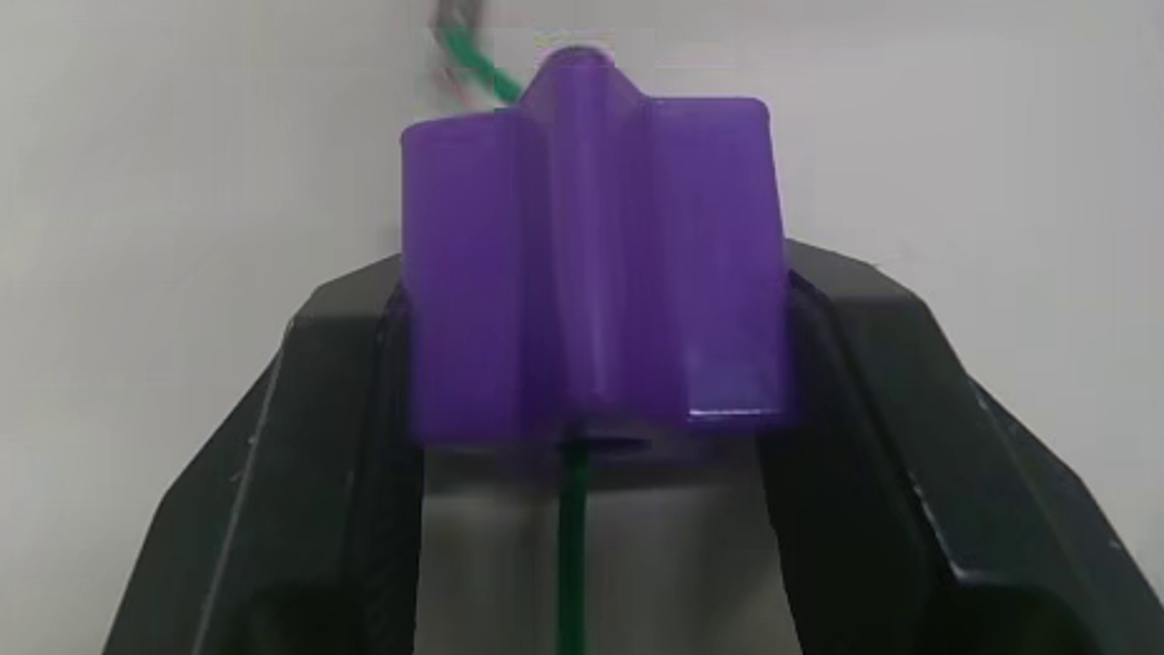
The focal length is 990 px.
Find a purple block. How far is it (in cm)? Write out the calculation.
Position in the image: (598, 269)
Edges: (582, 48), (605, 436)
Apparent span = sqrt((605 - 582)**2 + (436 - 48)**2) = 389 px
True span ~ 3.0 cm
Distance from the camera = focal length * true span / apparent span = 990 * 3.0 / 389 = 7.6 cm
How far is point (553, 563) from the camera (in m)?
0.089
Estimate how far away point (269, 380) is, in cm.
7.5
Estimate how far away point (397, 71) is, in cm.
11.3
